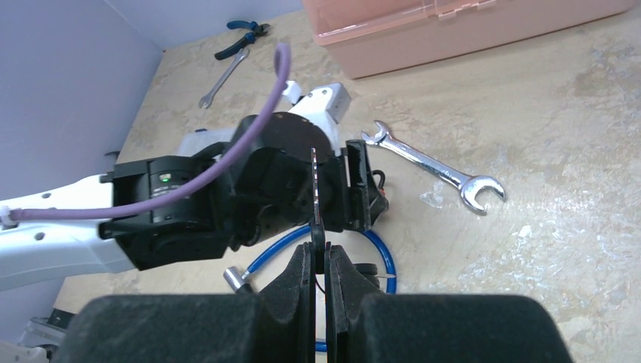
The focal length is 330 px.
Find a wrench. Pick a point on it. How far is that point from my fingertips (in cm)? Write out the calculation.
Where the fingertips would meet: at (322, 244), depth ≈ 14.8 cm
Wrench: at (208, 98), depth ≈ 73.5 cm
Ahead = object depth − fingertip depth = 73.5 − 14.8 = 58.7 cm
Right of the fingertips ≈ -26.4 cm
Down from the fingertips ≈ -22.2 cm
Total distance = √(ahead² + right² + down²) = √(58.7² + (-26.4)² + (-22.2)²) = 68.1 cm
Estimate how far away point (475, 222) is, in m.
0.401
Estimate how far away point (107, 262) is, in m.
0.231
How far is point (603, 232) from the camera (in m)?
0.345
